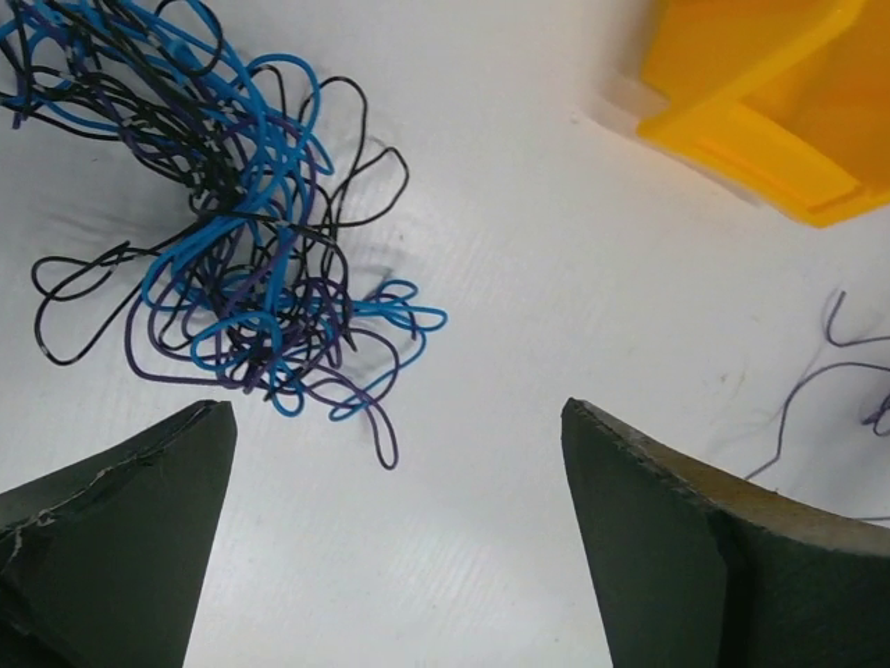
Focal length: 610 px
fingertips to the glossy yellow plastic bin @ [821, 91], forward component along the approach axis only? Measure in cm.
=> approximately 17.6 cm
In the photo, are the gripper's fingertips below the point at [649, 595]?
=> no
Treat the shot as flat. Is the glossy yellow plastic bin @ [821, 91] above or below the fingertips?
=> above
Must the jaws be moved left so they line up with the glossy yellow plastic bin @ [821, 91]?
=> no
